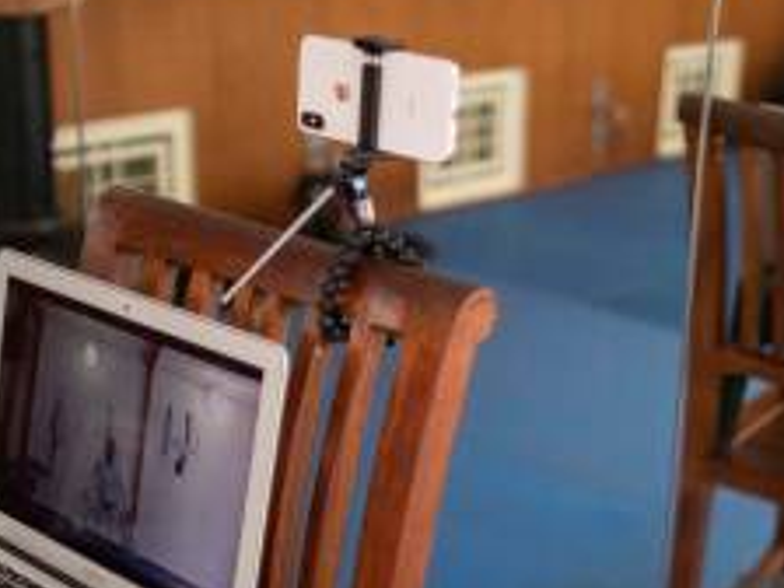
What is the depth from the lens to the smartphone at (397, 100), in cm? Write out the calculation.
Edges: (296, 83), (459, 114)
Real span across the line of sight ≈ 13.1 cm
Span in pixels = √((459 − 296)² + (114 − 83)²) = 166 px
Focal length ≈ 1410 px
Depth = focal length × real span / span in pixels = 1410 × 13.1 / 166 = 111.3 cm
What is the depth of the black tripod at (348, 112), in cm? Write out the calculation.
Edges: (421, 52), (328, 340)
Real span across the line of sight ≈ 23.7 cm
Span in pixels = √((421 − 328)² + (340 − 52)²) = 303 px
Depth = focal length × real span / span in pixels = 1410 × 23.7 / 303 = 110.3 cm
